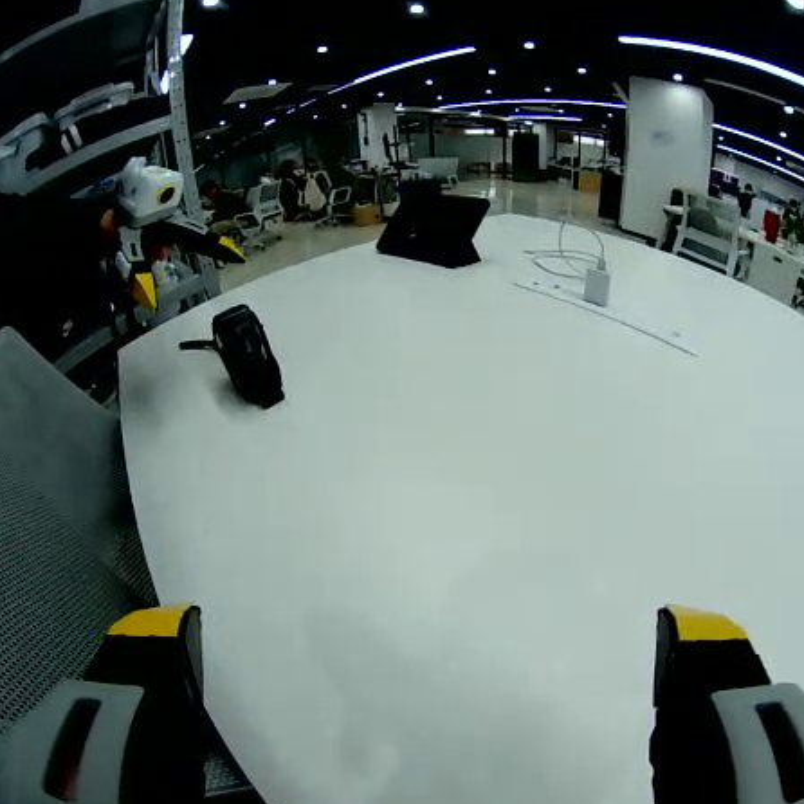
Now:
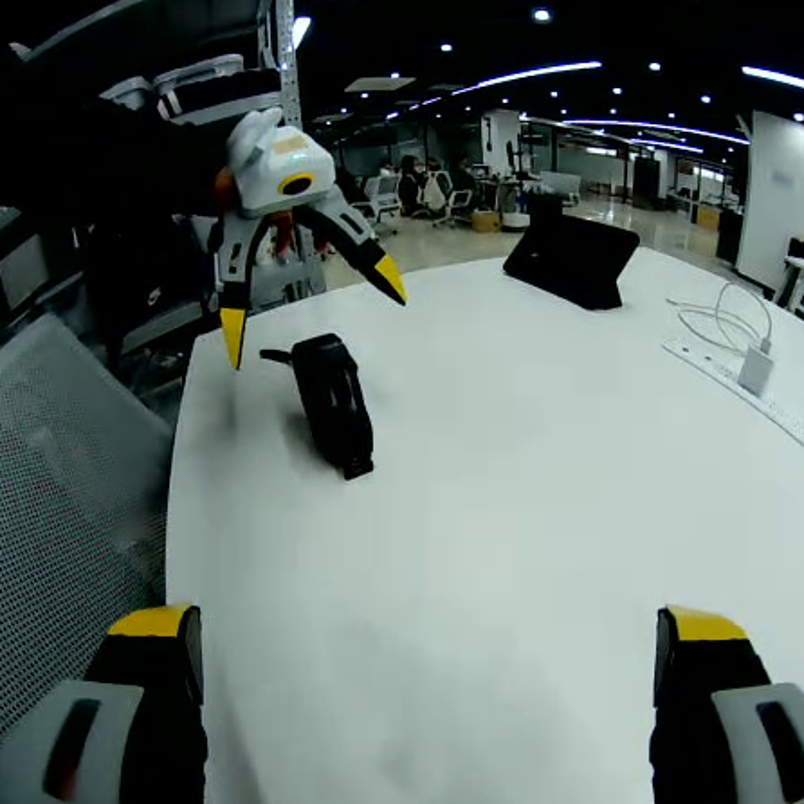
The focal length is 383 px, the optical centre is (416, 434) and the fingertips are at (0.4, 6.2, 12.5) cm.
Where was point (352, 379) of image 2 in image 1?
[260, 331]
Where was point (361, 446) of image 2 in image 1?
[272, 380]
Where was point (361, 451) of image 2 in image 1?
[273, 383]
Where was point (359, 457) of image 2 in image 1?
[272, 390]
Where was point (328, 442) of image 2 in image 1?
[248, 383]
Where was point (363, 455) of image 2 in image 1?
[274, 386]
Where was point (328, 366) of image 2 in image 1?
[242, 325]
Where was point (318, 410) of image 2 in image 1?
[237, 361]
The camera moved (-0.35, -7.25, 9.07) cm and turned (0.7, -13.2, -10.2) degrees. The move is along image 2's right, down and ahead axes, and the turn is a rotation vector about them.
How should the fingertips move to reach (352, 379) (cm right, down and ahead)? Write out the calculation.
Same point in image 1: (260, 331)
Lens distortion: too large to triangulate
Depth by eye ≈ 27.3 cm
Right of the camera ≈ -4.7 cm
Down from the camera ≈ -4.0 cm
From the fingertips = (right, down, depth) − fingertips = (-4.7, -4.0, 27.3) − (0.4, 6.2, 12.5) = (-5.1, -10.2, 14.8) cm
Is that point where the fingertips would close? no
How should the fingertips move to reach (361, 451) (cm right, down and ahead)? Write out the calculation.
Same point in image 1: (273, 383)
Lens distortion: small
With the camera's turn undone = (273, 383) rotated by (-0.7, 13.2, 10.2) degrees = (377, 375)
Shift in y = 375 − 451 = -76 px
Pixels from centre = 375 − 434 = -59 px
Depth = (focal length × move down − pixels from centre × move ahead) ÷ shift = (383 × (-7.25) − (-59) × 9.07) ÷ (-76) = (-2776.75 − (-535.13)) ÷ (-76) = -2241.62 ÷ (-76) = 29.5 cm
Right of the camera = (x − centre x) × depth ÷ focal length = (361 − 416) × 29.5 ÷ 383 = -4.2 cm
Down from the camera = (y − centre y) × depth ÷ focal length = (451 − 434) × 29.5 ÷ 383 = 1.3 cm
From the fingertips = (right, down, depth) − fingertips = (-4.2, 1.3, 29.5) − (0.4, 6.2, 12.5) = (-4.6, -4.9, 17.0) cm
Is that point where the fingertips would close? no
